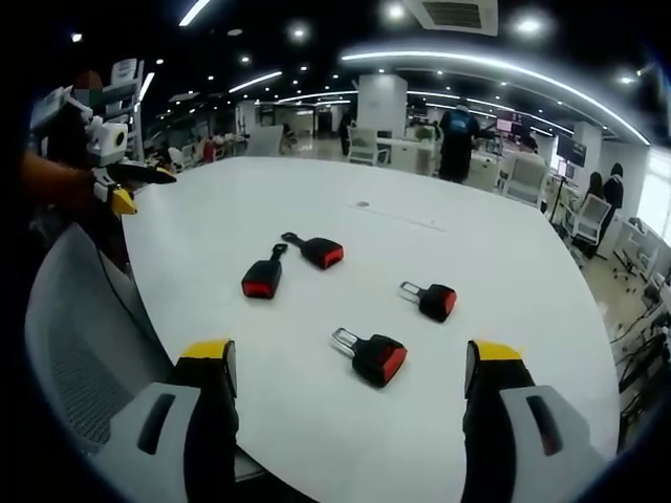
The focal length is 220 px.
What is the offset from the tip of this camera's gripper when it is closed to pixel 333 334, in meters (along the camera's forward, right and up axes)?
(0.146, -0.015, -0.049)

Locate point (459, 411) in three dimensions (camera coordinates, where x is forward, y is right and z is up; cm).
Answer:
(16.7, 12.8, -17.7)

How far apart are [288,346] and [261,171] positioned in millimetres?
1163

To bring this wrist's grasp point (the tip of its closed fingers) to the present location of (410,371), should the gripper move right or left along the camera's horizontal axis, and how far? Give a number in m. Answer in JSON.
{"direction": "right", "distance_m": 0.076}

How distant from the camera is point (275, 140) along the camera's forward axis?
1.51m

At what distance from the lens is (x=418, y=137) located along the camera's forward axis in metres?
3.23

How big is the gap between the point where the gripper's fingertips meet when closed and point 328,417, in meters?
0.12

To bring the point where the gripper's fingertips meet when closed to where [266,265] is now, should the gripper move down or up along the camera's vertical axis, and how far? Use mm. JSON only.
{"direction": "up", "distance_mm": 34}

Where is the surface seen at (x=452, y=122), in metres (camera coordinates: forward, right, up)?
(2.370, 1.486, 1.711)

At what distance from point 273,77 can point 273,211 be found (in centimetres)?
571.4

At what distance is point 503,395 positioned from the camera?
1.49 inches

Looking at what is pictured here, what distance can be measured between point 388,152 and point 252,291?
2951 millimetres

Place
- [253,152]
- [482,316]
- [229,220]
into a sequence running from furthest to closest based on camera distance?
1. [253,152]
2. [229,220]
3. [482,316]

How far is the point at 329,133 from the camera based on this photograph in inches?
191.45

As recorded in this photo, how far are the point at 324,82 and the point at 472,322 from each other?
230.82 inches

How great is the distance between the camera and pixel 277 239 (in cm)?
48.6

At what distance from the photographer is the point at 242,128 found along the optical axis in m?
4.89

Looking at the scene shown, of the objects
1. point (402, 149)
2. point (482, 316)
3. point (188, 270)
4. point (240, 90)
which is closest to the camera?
point (482, 316)

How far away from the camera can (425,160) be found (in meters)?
2.80

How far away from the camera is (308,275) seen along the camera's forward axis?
0.38 meters

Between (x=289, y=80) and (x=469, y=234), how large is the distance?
602.7 cm

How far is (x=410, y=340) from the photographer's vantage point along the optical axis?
0.26 metres

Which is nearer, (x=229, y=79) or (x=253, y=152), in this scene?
(x=253, y=152)

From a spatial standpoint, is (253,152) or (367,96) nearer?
(253,152)

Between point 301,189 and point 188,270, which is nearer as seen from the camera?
point 188,270

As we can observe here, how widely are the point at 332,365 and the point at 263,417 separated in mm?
102

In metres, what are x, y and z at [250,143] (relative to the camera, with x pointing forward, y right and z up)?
(1.623, -0.783, 0.902)
